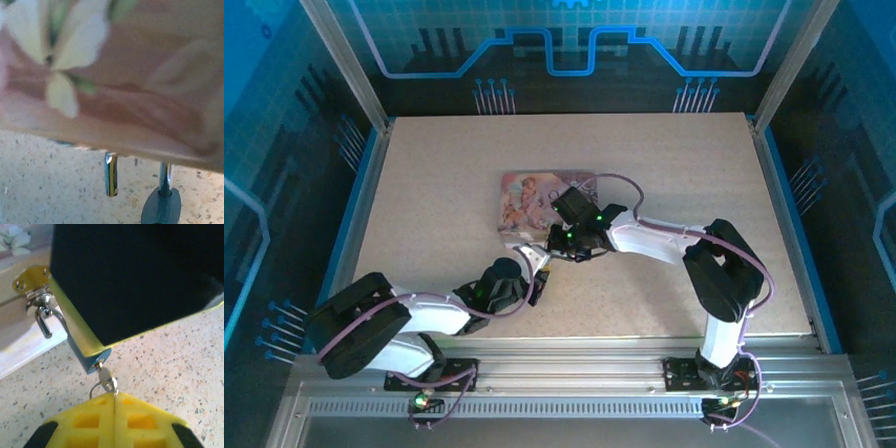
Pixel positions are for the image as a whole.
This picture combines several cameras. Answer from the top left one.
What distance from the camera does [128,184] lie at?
0.166m

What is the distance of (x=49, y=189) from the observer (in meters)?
0.210

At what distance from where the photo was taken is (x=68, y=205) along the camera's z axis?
20.1 cm

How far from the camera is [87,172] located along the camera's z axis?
0.605ft

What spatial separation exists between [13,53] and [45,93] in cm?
1.1

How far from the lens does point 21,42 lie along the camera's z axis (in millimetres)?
65

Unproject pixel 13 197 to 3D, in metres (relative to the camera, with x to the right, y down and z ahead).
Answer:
(-0.074, 0.065, 0.239)

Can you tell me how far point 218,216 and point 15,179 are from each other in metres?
0.155

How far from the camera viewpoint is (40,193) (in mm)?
216

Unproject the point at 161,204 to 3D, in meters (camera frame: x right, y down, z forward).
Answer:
(0.015, 0.028, 0.091)

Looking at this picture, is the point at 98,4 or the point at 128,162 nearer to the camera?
the point at 98,4

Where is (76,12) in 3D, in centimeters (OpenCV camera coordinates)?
(-0.6, -1.7, 5.6)

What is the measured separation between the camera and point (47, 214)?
21.7 centimetres

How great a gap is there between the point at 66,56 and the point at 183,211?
0.115 metres

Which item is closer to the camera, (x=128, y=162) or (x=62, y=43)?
(x=62, y=43)

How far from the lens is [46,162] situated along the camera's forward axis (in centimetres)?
20.6

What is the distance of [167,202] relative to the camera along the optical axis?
0.299 ft
